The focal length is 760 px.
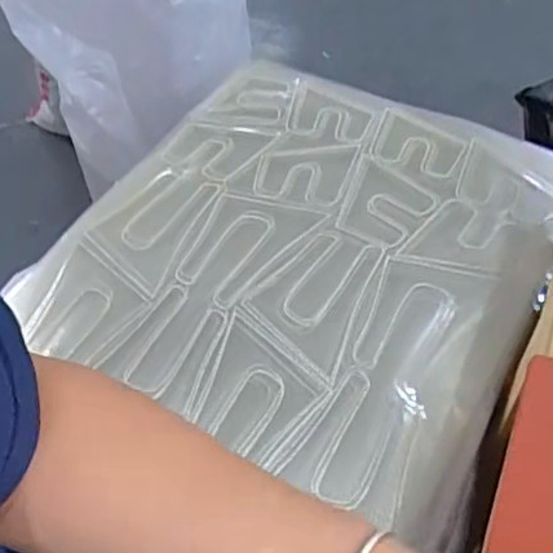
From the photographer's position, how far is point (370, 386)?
0.677 metres

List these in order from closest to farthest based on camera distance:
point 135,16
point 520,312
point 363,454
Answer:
1. point 363,454
2. point 520,312
3. point 135,16

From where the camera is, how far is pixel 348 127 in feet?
2.936

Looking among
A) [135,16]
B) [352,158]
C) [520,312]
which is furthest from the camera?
[135,16]

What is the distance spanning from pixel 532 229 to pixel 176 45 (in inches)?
24.66

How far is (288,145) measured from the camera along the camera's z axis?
2.887ft

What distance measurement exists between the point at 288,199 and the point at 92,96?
19.77 inches

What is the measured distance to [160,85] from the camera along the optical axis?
46.45 inches

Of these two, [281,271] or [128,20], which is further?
[128,20]

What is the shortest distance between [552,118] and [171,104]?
56.3 cm

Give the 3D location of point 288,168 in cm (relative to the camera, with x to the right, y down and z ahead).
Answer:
(1.4, -12.2, 85.3)

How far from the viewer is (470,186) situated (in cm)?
81.8

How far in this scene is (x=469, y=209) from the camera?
80.2 centimetres

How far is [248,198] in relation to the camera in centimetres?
82.9

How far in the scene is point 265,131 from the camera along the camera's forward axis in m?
0.905

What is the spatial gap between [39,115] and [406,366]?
4.633 feet

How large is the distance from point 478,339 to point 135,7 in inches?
28.39

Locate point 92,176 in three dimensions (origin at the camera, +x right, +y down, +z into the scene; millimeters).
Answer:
(-306, -166, 1238)

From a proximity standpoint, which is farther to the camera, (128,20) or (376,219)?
(128,20)

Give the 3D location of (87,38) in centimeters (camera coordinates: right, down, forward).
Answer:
(-29.0, -36.5, 113.5)

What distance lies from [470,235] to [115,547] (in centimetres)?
54.3

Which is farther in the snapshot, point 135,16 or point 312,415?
point 135,16

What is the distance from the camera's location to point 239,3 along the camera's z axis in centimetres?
112.9
